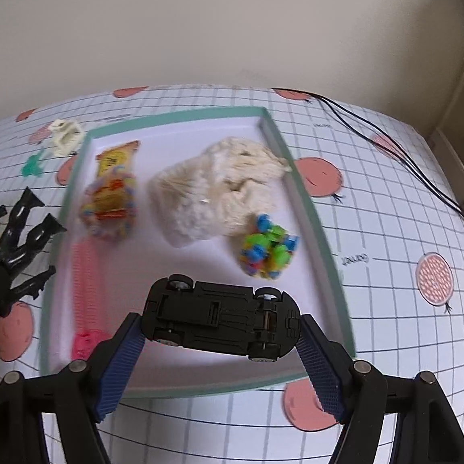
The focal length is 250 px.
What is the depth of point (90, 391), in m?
0.064
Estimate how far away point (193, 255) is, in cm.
20.6
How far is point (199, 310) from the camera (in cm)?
10.9
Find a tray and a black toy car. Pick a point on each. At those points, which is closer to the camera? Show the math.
Tray: pixel (164, 372), depth ≈ 16.3 cm
Black toy car: pixel (202, 315), depth ≈ 10.8 cm
Depths: 10.8 < 16.3
Answer: black toy car
